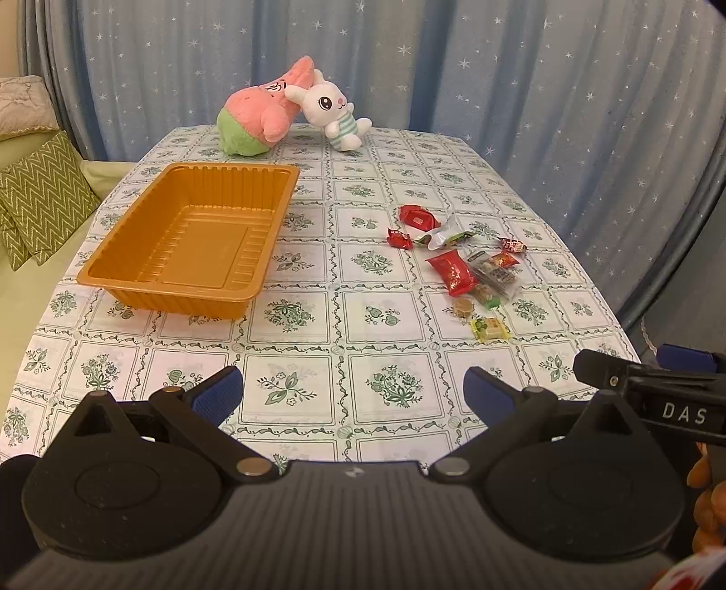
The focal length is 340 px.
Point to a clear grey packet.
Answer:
(492, 274)

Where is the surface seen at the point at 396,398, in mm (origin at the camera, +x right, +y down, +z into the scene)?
(40, 103, 299)

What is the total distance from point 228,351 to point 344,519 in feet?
0.964

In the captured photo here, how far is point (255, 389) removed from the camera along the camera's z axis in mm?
289

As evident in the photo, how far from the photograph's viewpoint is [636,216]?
0.894 m

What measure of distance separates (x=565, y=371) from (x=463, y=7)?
2.876 feet

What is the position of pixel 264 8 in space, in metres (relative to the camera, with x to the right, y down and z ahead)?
(-0.260, -0.817, 0.714)

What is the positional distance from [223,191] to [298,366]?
30.7 cm

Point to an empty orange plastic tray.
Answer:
(135, 277)

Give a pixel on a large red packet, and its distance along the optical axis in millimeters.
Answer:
(451, 271), 398 millimeters

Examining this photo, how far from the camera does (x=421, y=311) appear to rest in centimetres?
37.8

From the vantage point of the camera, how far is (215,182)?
465 millimetres

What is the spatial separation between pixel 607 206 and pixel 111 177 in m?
1.810

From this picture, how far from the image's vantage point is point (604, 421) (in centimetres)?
6.9

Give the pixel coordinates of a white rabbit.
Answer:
(333, 111)

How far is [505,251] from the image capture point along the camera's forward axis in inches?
18.93

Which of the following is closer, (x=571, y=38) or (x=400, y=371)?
(x=400, y=371)

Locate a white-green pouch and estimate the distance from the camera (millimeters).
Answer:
[447, 236], 456 millimeters

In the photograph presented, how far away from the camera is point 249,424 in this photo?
0.868 feet

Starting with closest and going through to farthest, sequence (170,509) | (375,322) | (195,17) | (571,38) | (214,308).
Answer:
(170,509) → (214,308) → (375,322) → (571,38) → (195,17)

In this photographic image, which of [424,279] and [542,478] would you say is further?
[424,279]

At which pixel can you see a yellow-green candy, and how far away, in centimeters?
(490,327), 35.8 centimeters

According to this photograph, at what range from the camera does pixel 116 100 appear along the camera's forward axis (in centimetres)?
89.7
